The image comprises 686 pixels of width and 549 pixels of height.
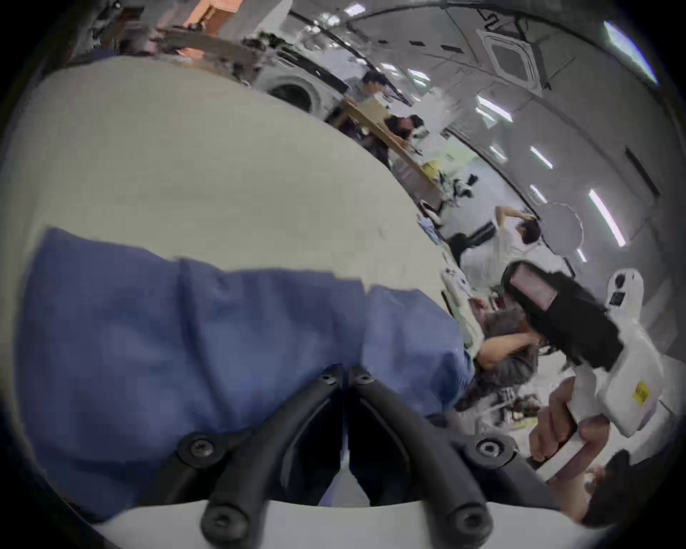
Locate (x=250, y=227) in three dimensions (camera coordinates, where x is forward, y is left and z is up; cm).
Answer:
(18.0, 8.9, 4.6)

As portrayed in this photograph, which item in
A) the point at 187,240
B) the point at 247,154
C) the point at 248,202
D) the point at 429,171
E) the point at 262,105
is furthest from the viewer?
the point at 429,171

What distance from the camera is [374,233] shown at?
390 mm

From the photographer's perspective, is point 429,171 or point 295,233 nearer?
point 295,233

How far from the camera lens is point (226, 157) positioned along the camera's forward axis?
207 millimetres

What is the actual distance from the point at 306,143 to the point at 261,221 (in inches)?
15.00

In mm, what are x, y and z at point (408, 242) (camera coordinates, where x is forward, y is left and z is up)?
(528, -176, 89)

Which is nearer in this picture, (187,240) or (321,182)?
(187,240)

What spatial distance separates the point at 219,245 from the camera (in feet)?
0.47

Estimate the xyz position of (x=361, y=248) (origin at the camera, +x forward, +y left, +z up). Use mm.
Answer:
(311, -28, 41)

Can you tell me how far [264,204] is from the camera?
0.21 meters

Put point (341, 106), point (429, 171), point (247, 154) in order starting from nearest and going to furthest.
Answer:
1. point (247, 154)
2. point (341, 106)
3. point (429, 171)

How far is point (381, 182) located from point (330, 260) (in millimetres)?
680

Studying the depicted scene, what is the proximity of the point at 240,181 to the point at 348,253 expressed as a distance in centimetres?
16.9

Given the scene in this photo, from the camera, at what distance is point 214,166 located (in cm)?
18.4

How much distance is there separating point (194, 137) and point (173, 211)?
0.15 meters

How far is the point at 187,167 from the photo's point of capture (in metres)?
0.15

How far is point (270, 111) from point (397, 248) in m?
0.54

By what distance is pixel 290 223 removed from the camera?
0.22 metres

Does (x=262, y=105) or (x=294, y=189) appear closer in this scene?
(x=294, y=189)

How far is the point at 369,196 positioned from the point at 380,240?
0.672 feet

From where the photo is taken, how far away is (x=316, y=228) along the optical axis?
0.26m

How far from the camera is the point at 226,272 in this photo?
13.5cm
